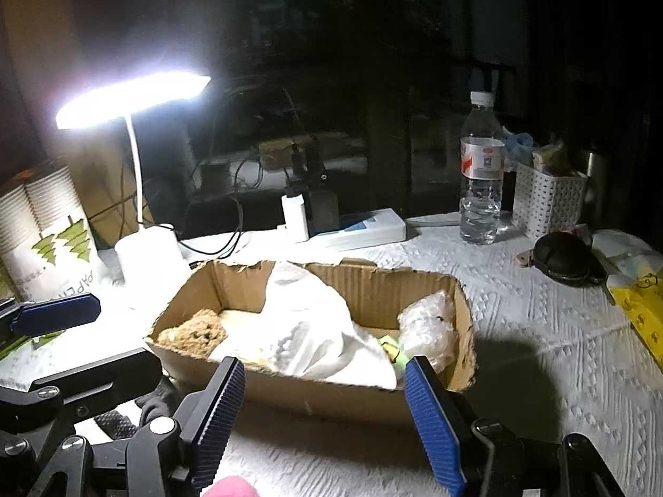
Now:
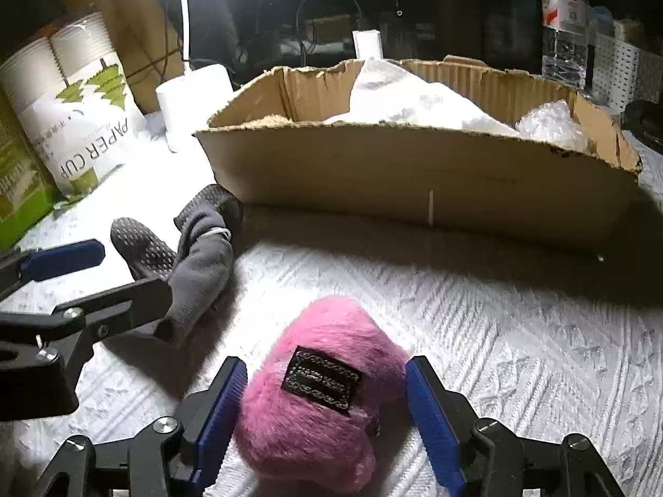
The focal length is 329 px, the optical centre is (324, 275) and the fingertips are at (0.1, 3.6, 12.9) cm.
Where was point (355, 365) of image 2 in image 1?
out of view
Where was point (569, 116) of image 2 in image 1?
[441, 311]
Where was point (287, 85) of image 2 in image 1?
[217, 275]
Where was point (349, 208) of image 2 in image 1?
[255, 400]
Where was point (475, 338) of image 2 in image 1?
out of view
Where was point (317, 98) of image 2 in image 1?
[241, 287]
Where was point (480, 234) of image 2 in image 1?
[347, 422]
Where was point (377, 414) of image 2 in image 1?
out of view
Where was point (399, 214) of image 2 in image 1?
[289, 408]
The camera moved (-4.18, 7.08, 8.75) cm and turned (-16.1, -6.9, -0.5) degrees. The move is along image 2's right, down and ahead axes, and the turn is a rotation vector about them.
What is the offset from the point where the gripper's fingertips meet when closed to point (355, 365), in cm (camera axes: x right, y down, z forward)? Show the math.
In image 1: out of view, so can't triangulate
Depth by eye ≈ 10.9 cm
Right of the camera = (x − centre x) × depth / focal length = (355 − 324) × 10.9 / 329 = 1.0 cm
Down from the camera = (y − centre y) × depth / focal length = (365 − 275) × 10.9 / 329 = 3.0 cm
From the fingertips = (right, down, depth) − fingertips = (1.0, 3.0, 10.9) − (0.1, 3.6, 12.9) = (0.9, -0.6, -2.0) cm
Would the fingertips close on that exact spot? maybe
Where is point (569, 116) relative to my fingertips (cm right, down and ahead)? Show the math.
In image 1: (441, 311)
Lens distortion: too large to triangulate
Depth by eye ≈ 16.5 cm
Right of the camera ≈ 17.5 cm
Down from the camera ≈ -11.3 cm
From the fingertips = (right, down, depth) − fingertips = (17.5, -11.3, 16.5) − (0.1, 3.6, 12.9) = (17.4, -14.9, 3.6) cm
Would the fingertips close on that exact spot? no
